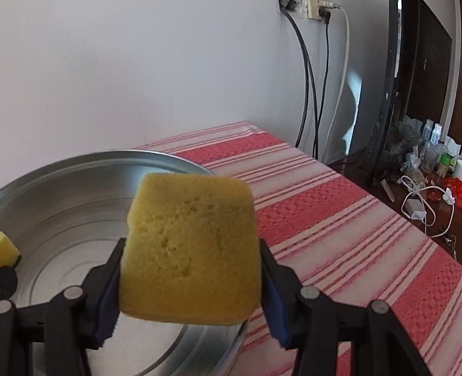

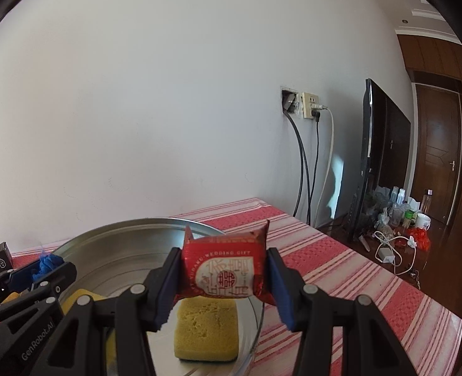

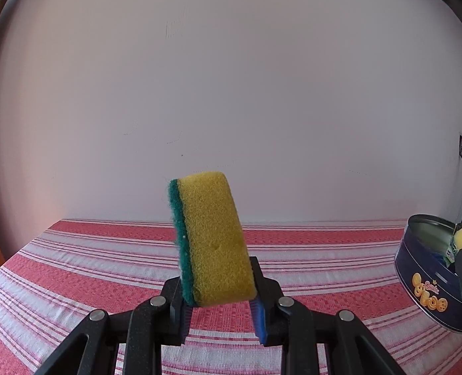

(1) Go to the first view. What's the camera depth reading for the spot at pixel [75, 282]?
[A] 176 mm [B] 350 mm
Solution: [A]
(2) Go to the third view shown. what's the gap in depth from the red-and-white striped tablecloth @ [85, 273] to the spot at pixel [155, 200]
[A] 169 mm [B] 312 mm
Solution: [A]
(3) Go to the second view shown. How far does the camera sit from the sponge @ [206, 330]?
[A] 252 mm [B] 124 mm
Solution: [B]
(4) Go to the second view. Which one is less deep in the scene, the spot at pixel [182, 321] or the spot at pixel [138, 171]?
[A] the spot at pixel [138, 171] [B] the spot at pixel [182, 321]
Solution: [B]
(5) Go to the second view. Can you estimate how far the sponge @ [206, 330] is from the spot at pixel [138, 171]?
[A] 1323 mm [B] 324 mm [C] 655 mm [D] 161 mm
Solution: [B]
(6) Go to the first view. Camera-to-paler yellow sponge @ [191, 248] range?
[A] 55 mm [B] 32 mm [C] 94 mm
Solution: [C]
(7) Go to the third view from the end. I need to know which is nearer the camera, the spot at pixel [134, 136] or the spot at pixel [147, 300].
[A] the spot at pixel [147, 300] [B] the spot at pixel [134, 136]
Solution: [A]
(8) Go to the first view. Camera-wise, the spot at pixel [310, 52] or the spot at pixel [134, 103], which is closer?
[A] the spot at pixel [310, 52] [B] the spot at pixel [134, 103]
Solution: [B]
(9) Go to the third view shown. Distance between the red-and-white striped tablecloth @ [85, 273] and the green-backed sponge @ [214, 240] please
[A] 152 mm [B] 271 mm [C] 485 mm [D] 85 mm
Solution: [B]
